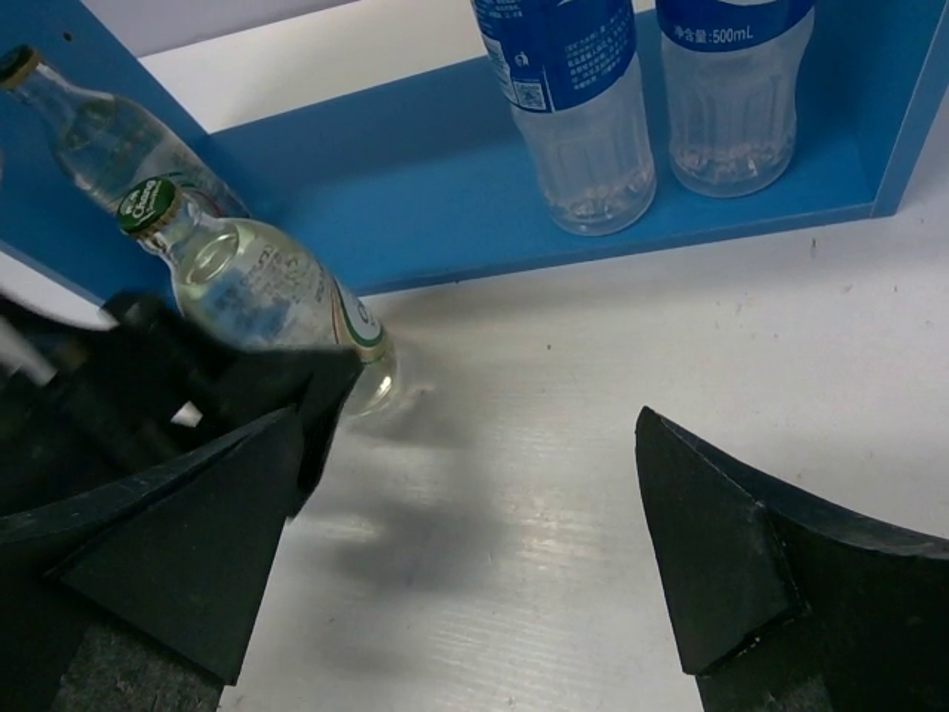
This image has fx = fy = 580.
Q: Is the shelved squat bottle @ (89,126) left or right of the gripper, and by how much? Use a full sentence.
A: Relative to the jaws, the side-to-side position of the shelved squat bottle @ (89,126) is 0.228m left.
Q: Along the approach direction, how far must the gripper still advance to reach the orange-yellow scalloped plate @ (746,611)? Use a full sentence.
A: This image doesn't seem to have an orange-yellow scalloped plate in it.
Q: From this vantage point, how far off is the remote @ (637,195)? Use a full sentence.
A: There isn't a remote in this view.
